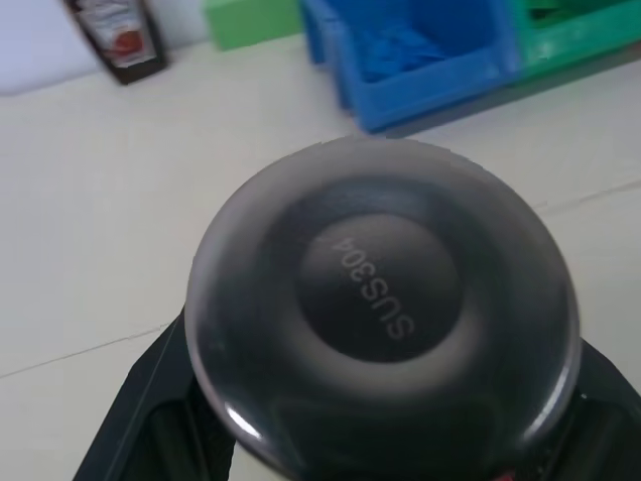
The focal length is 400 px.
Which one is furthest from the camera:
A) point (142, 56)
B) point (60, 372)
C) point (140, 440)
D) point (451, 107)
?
point (142, 56)

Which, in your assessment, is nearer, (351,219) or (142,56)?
(351,219)

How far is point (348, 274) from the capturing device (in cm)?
6.0

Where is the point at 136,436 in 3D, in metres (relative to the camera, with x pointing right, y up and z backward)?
(-0.026, -0.028, -0.057)

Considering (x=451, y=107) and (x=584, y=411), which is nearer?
(x=584, y=411)

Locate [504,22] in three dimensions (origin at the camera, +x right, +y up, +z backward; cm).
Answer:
(12.7, 15.1, -27.2)

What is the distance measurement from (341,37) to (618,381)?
0.869 feet

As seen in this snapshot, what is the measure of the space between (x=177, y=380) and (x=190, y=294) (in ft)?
0.04

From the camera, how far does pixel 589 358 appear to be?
6.5 cm

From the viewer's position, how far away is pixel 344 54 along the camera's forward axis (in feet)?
0.90

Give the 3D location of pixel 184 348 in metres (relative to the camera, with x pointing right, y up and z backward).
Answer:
(-0.023, -0.018, -0.067)

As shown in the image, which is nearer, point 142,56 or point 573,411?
point 573,411

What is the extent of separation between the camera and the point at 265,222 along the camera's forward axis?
63 mm

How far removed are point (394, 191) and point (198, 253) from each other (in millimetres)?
34

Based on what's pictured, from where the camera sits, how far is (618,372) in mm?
64

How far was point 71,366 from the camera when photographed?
0.22m

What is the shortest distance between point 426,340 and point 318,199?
2.7 cm

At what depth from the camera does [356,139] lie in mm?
70

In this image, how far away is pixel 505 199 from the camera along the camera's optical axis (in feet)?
0.21

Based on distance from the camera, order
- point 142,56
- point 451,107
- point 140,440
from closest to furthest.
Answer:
point 140,440, point 451,107, point 142,56

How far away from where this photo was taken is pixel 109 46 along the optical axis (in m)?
0.43

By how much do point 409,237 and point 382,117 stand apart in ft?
0.78

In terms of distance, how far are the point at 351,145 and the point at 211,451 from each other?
0.06 meters
